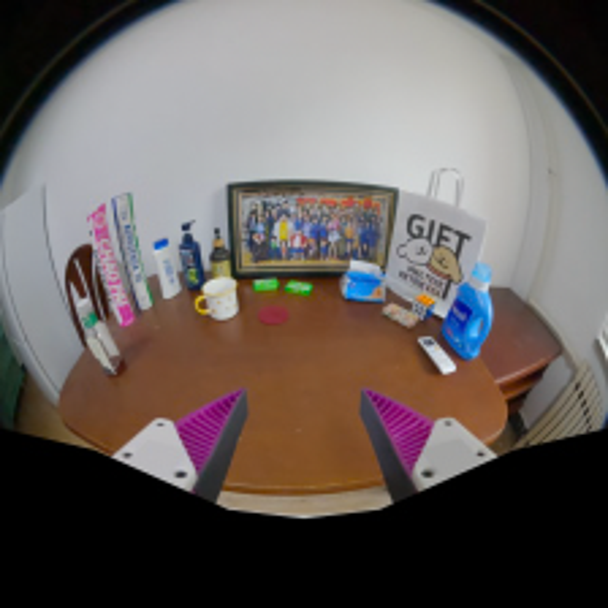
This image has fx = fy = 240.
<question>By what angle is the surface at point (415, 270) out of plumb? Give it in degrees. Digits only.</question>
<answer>4</answer>
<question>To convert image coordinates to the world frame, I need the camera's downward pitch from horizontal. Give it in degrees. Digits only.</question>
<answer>34</answer>
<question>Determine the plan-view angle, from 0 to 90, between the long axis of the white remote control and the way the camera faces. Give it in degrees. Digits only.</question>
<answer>12</answer>
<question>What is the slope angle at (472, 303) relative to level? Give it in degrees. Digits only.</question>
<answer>88</answer>
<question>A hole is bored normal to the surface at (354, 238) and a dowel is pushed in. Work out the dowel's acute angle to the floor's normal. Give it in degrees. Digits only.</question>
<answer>79</answer>
